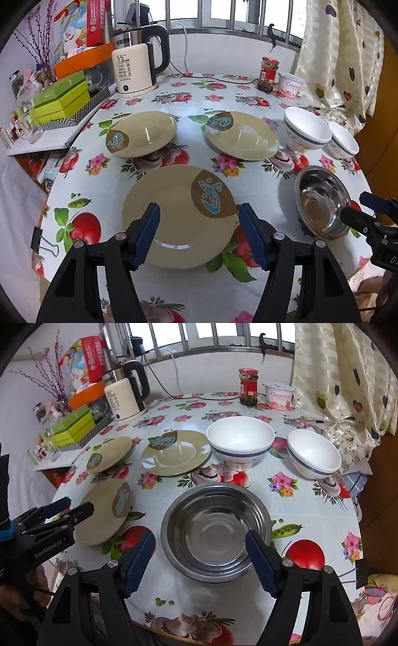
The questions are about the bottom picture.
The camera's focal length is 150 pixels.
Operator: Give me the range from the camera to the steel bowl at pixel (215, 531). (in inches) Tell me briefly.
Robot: The z-distance from the camera to the steel bowl at pixel (215, 531) is 8.1 inches.
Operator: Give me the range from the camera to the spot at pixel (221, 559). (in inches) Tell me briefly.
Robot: The z-distance from the camera to the spot at pixel (221, 559) is 7.1 inches.
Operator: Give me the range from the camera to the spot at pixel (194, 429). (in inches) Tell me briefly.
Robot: The z-distance from the camera to the spot at pixel (194, 429) is 15.0 inches.
